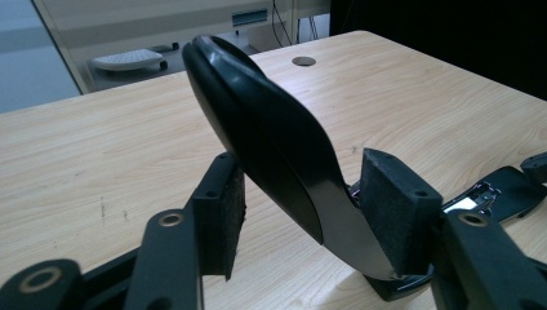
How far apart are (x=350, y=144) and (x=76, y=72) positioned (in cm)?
136.2

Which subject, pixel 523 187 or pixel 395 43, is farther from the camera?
pixel 395 43

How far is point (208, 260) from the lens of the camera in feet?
0.24

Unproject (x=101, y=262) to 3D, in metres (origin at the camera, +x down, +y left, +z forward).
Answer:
(0.098, 0.157, 0.252)

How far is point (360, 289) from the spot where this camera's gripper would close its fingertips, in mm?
174

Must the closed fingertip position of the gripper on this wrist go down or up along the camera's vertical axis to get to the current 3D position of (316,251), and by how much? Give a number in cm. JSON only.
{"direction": "down", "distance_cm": 8.3}

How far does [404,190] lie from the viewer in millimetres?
74

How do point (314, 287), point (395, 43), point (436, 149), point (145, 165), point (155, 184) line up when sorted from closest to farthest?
point (314, 287), point (155, 184), point (145, 165), point (436, 149), point (395, 43)

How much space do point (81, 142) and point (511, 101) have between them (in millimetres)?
663

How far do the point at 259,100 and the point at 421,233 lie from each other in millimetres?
53

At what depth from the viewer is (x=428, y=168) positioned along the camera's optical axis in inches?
13.52

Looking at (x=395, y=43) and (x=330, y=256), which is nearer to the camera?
(x=330, y=256)

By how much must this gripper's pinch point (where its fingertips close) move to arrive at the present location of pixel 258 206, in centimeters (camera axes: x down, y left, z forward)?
(4.8, 2.6, 18.8)

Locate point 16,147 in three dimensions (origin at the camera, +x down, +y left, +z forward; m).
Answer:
(-0.009, 0.344, 0.371)

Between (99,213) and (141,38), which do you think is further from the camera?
(141,38)

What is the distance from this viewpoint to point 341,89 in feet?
1.61

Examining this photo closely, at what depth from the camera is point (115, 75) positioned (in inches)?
70.19

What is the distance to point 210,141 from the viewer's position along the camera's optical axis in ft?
1.25

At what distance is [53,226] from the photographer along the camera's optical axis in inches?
11.04

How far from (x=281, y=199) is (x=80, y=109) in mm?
480

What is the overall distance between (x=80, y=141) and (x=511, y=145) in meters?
0.59

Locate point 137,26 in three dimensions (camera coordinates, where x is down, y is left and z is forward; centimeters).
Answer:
(-60.0, 64.0, 130.4)

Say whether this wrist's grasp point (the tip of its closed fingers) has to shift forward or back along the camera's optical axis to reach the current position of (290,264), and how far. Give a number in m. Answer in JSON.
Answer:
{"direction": "forward", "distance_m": 0.140}

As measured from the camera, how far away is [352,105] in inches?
17.78

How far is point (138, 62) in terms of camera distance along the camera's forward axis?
5.661 feet

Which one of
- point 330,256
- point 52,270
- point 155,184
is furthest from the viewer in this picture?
point 155,184

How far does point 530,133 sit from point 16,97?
63.38 inches
